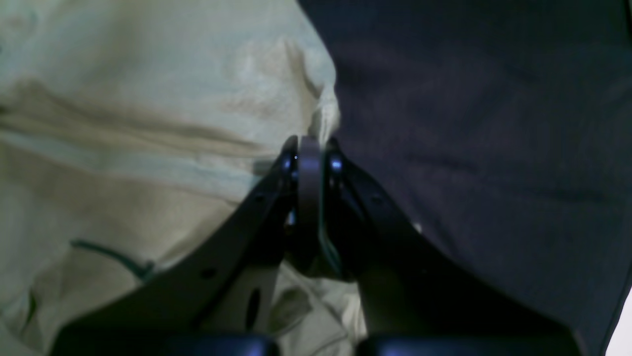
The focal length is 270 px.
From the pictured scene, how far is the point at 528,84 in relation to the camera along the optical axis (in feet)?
0.58

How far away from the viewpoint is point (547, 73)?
176mm

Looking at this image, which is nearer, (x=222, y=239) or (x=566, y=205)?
(x=222, y=239)

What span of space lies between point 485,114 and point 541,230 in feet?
0.32

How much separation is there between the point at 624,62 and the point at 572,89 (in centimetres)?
4.5

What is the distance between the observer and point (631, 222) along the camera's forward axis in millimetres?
206

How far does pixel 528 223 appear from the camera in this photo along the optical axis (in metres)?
0.19

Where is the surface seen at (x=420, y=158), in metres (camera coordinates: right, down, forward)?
(0.067, -0.013, 0.174)

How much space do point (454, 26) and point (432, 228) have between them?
0.13m

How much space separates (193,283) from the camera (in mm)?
53

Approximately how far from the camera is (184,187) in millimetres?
146

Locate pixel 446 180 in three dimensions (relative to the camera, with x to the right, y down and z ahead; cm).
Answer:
(8.5, 0.1, 17.9)

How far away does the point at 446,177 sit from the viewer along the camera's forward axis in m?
0.18

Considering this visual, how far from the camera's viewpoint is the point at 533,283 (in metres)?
0.20

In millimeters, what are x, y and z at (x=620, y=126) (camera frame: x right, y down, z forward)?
(218, -37, 190)

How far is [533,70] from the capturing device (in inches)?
6.88

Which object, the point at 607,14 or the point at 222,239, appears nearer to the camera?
the point at 222,239

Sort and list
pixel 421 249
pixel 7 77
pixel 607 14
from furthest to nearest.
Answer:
pixel 607 14, pixel 7 77, pixel 421 249

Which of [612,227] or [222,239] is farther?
[612,227]

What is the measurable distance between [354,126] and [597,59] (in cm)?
17.4

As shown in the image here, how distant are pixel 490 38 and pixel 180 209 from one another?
0.21 meters

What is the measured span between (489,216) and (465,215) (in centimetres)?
1.9

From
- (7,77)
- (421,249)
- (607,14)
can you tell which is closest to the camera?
(421,249)
